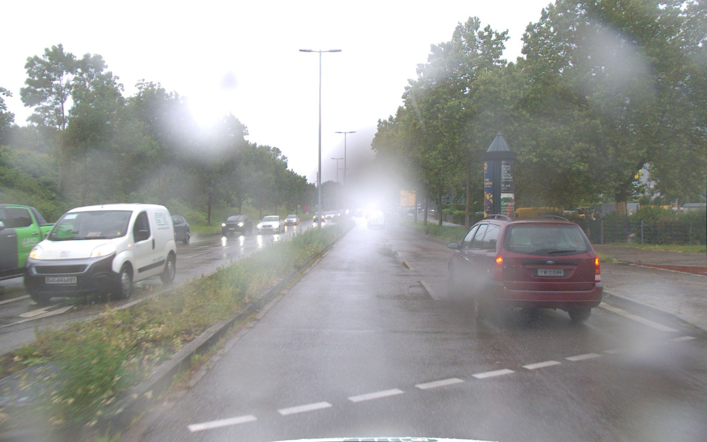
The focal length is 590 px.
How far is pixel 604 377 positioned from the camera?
6863 millimetres

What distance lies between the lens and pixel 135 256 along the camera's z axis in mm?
11171

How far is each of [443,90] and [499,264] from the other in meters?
28.6

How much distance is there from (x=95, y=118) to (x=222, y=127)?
90.4ft

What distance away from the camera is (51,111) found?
4697cm

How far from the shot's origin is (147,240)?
11.9 metres

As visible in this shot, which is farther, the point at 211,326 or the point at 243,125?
the point at 243,125

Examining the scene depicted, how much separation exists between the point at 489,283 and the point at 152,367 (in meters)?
4.93

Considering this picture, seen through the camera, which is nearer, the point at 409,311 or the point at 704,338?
the point at 704,338

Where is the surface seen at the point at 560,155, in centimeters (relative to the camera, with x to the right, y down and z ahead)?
(1121, -325, 3311)

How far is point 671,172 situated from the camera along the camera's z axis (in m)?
32.2

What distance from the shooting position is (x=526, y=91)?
1386 inches

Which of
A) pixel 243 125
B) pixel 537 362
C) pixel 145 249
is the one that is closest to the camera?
pixel 537 362

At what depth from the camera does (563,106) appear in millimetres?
36034

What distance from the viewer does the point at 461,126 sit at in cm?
3533

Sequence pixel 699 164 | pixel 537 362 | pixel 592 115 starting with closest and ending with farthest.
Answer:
pixel 537 362 < pixel 699 164 < pixel 592 115

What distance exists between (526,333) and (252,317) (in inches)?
148

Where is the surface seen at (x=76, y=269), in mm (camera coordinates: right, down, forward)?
(-4953, 870, 10400)

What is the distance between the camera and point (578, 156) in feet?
108

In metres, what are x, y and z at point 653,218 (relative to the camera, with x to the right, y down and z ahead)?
(15.66, 0.06, 31.70)

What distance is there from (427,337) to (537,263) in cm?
169

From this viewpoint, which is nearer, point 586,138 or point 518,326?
point 518,326

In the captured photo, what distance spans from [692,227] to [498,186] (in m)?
9.94
